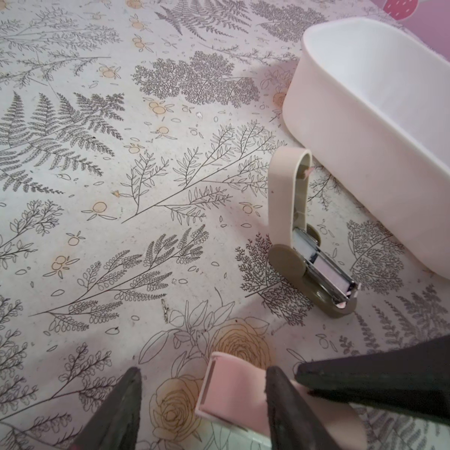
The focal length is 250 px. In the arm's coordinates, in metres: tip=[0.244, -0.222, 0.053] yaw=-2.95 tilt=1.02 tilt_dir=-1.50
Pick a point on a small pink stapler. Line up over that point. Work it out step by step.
Small pink stapler: pixel (232, 396)
Spot straight below the gripper: (186, 386)
Offset right in the image ≈ 0.014 m
Offset up in the image ≈ -0.005 m
Image right, in the arm's axes = (cos(yaw), sin(yaw)) = (cos(-2.95), sin(-2.95)) = (-0.982, -0.190)
Image up, in the arm's axes = (-sin(yaw), cos(yaw)) = (0.190, -0.982)
Move = offset right * image right + offset up * image up = 0.014 * (-0.982, -0.190) + (-0.005) * (0.190, -0.982) = (-0.015, 0.002) m
Goal = tip + move = (0.244, -0.222) + (-0.015, 0.002) = (0.229, -0.220) m
Length of the move = sqrt((-0.015)^2 + 0.002^2) = 0.015 m
Already lined up (within 0.02 m)? 0.015 < 0.02, so yes
